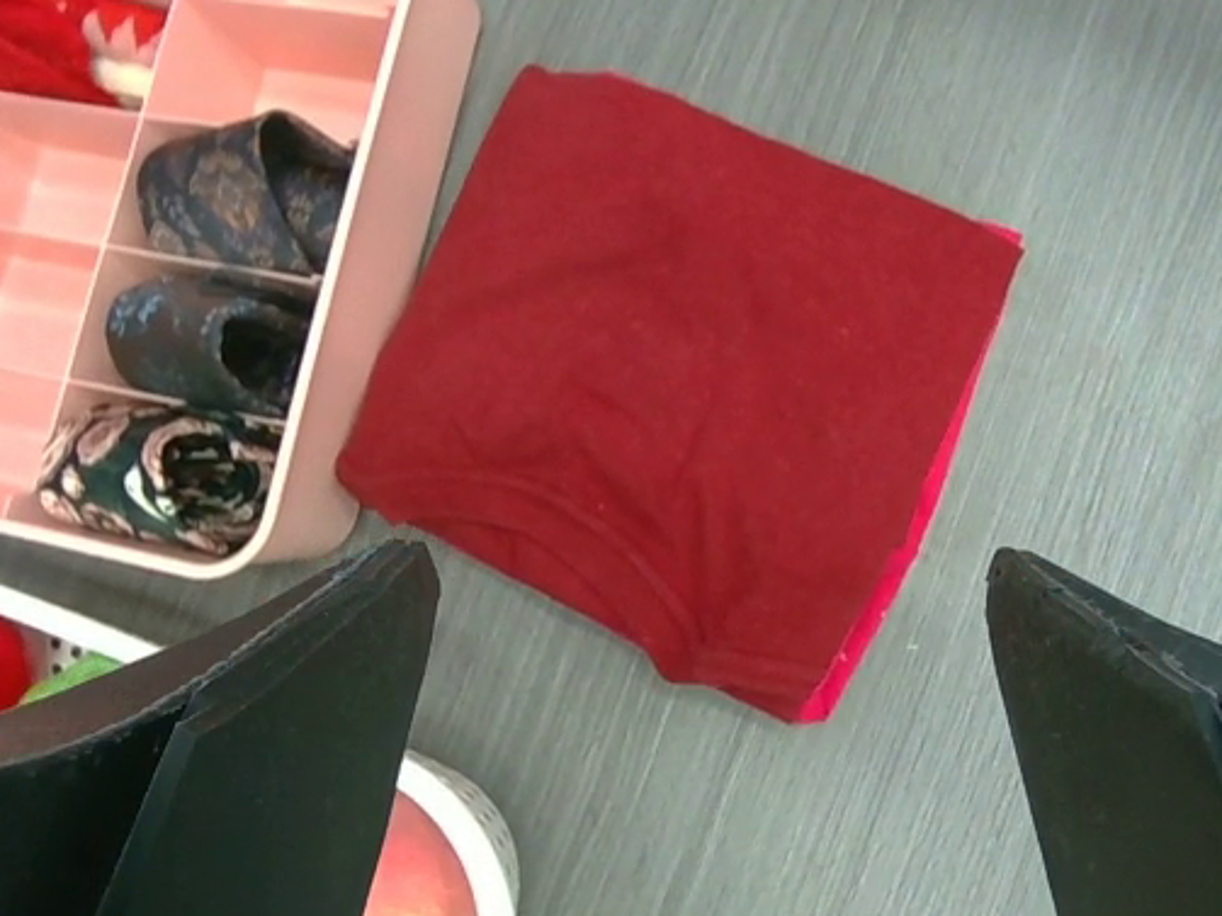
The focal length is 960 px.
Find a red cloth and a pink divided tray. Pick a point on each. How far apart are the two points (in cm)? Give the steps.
Red cloth: at (669, 382), depth ≈ 39.9 cm
Pink divided tray: at (292, 30), depth ≈ 43.0 cm
Difference across the image ≈ 23.8 cm
Depth difference = 43.0 - 39.9 = 3.1 cm
Straight-line distance = √(difference across the image² + depth difference²) = √(23.8² + 3.1²) = 24.0 cm
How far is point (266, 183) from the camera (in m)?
0.37
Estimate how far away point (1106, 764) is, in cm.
10.4
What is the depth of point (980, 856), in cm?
38.9
